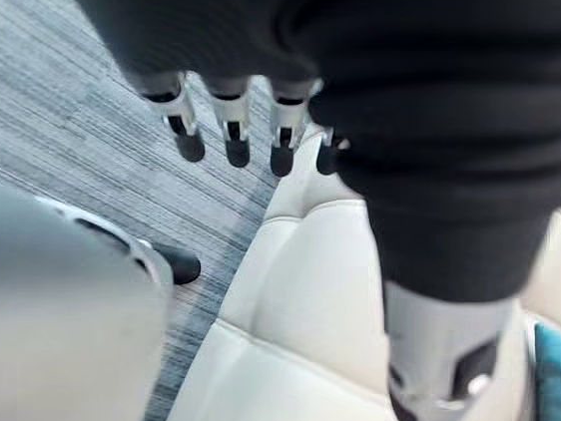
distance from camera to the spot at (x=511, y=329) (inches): 14.0
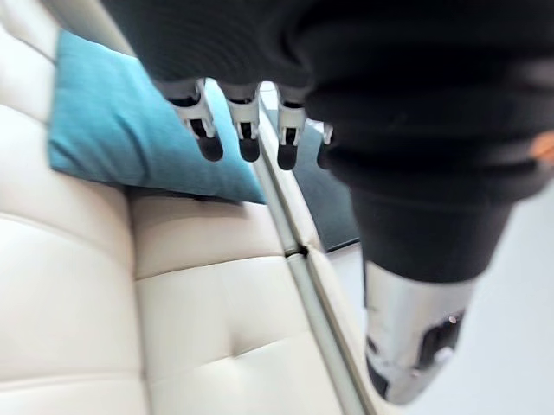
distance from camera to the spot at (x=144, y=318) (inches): 19.2
